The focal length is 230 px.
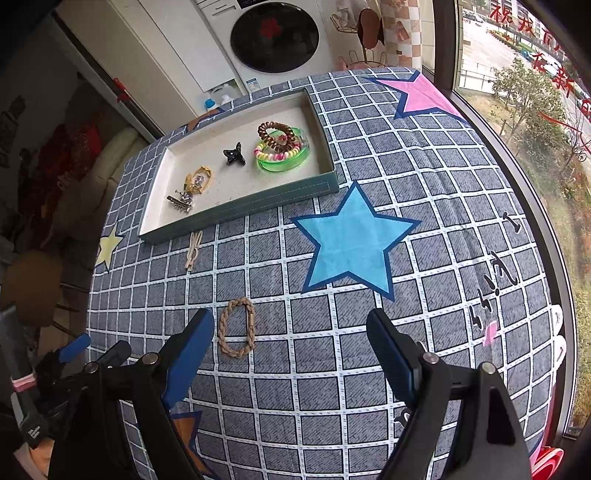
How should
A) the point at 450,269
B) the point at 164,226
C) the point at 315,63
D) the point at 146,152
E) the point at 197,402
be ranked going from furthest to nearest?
the point at 315,63
the point at 146,152
the point at 164,226
the point at 197,402
the point at 450,269

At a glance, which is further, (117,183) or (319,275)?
(117,183)

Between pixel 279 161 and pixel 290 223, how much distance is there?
80 millimetres

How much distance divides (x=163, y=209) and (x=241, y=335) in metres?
0.26

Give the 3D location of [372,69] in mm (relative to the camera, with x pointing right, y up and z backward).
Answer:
(171, 377, -333)

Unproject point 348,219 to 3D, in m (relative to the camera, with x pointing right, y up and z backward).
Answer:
(0.063, 0.035, -0.234)

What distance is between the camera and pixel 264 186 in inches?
11.12

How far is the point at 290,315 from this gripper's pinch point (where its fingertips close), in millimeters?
90

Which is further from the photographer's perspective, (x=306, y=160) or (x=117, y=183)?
(x=117, y=183)

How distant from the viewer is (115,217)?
0.41 meters

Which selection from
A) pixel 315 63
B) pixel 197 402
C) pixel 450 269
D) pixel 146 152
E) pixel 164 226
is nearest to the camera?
pixel 450 269

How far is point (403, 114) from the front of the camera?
268 mm

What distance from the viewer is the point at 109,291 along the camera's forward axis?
32.2 centimetres

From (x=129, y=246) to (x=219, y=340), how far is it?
274 millimetres

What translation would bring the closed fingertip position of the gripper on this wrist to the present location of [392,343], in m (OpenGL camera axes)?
(0.041, -0.001, 0.048)

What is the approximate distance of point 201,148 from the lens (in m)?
0.37

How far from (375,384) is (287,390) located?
83 mm

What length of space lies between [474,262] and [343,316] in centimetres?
14.8

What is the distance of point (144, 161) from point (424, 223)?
1.962ft

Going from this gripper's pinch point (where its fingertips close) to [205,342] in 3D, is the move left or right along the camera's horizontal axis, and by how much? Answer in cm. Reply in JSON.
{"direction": "left", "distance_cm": 4.1}

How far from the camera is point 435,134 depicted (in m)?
0.24

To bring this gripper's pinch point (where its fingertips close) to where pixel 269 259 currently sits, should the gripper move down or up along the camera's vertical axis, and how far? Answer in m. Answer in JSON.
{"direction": "up", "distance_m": 0.028}

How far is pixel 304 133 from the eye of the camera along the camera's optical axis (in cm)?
28.2

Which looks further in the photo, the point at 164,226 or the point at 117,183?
the point at 117,183

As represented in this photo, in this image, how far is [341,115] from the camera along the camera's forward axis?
30.2 cm

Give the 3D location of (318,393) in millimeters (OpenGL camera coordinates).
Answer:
(26, -130, -179)

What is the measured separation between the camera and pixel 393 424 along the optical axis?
14.6 centimetres
